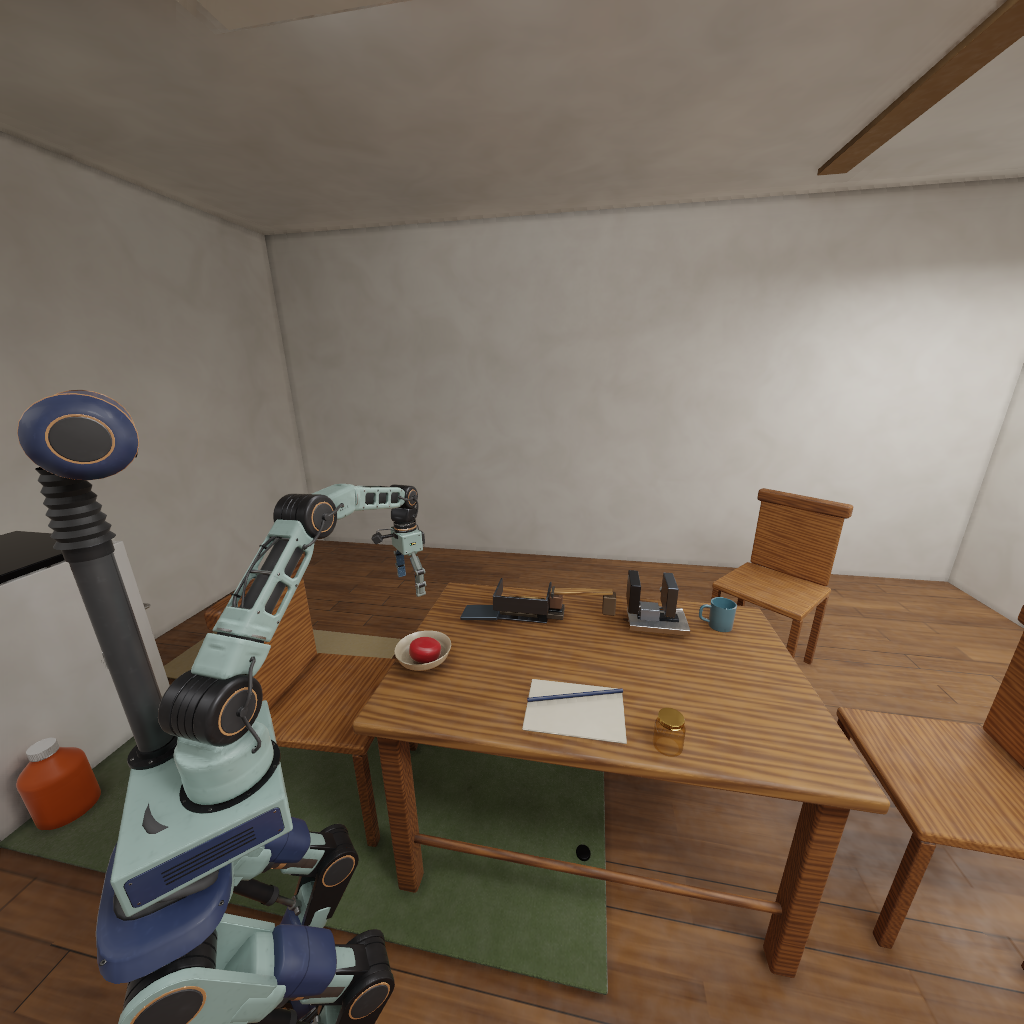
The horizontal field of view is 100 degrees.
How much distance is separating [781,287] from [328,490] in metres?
3.323

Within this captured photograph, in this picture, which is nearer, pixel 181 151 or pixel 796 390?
pixel 181 151

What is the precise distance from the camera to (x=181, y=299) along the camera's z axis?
2.777m

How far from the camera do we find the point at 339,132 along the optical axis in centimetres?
196.0

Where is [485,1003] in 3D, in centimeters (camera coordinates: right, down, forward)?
(-7.0, 130.6, 113.9)

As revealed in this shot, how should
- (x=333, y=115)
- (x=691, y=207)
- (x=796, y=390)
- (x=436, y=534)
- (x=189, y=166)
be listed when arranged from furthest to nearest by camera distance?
(x=436, y=534)
(x=796, y=390)
(x=691, y=207)
(x=189, y=166)
(x=333, y=115)

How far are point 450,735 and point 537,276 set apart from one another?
3.120 m

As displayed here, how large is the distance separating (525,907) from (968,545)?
12.753 ft

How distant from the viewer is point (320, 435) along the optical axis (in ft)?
12.783

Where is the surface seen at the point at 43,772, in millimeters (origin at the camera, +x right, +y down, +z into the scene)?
(-1673, 930, 1531)

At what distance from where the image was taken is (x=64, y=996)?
1.161 meters

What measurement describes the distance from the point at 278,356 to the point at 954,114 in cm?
432.5

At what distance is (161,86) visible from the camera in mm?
1629

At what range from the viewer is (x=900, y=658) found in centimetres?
245.0

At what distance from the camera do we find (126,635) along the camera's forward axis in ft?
2.325

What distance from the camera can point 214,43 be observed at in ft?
4.656

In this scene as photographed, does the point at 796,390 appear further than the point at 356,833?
Yes

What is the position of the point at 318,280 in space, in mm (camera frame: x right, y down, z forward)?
(-1564, -1871, 3463)

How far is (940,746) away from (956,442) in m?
2.731

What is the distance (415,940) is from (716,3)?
9.578 ft

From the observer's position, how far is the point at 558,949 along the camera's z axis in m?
1.229

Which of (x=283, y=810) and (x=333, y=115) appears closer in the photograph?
(x=283, y=810)

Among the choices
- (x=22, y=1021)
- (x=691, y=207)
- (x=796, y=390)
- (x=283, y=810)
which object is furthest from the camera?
(x=796, y=390)
